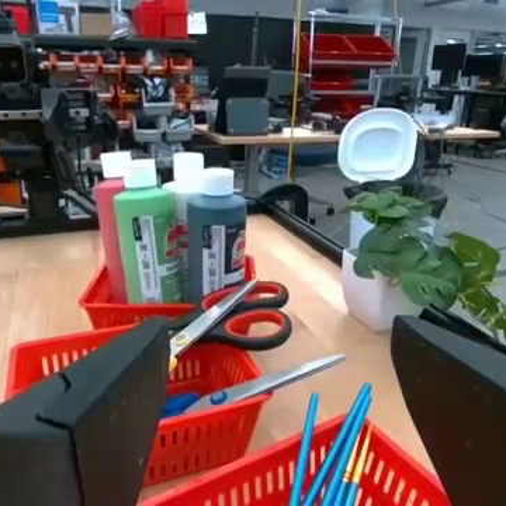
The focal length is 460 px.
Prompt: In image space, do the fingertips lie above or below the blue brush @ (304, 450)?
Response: Above.

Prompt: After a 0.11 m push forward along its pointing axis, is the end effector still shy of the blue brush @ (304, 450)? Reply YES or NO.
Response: NO.

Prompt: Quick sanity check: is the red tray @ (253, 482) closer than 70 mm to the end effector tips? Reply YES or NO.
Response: NO.

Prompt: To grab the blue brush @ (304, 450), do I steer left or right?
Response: Right.

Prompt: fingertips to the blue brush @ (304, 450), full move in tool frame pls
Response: 0.024 m to the right, then 0.117 m down, then 0.085 m forward.

